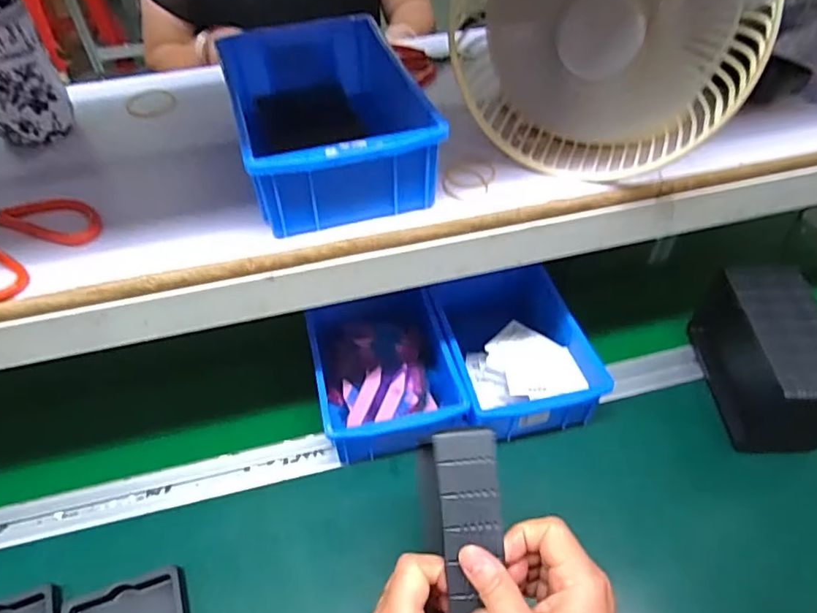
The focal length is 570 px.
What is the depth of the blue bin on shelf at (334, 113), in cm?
43.5
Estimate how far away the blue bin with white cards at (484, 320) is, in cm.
60.3
